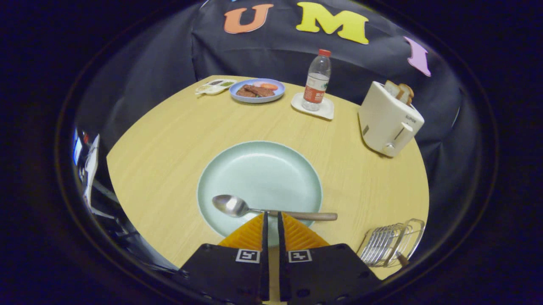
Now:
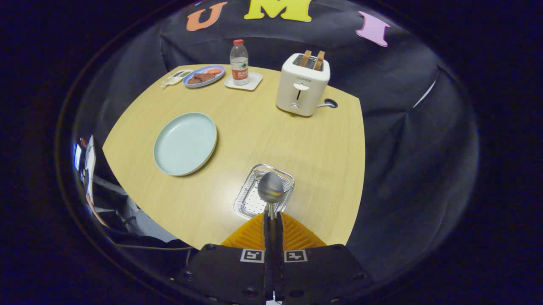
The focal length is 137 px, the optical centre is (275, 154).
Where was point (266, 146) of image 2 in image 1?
[372, 196]
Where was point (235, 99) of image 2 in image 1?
[316, 128]
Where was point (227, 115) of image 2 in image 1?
[315, 150]
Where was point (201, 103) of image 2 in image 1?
[268, 128]
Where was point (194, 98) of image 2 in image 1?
[252, 118]
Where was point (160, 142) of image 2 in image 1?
[203, 184]
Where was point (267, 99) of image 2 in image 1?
[352, 134]
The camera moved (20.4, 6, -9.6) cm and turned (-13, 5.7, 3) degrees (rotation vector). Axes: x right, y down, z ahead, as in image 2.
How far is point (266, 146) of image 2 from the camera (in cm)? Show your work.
Same point in image 1: (372, 196)
Lens distortion: too large to triangulate
Estimated depth ≈ 34.7 cm
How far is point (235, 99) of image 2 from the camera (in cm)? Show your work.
Same point in image 1: (316, 128)
Lens distortion: too large to triangulate
Estimated depth ≈ 41.7 cm
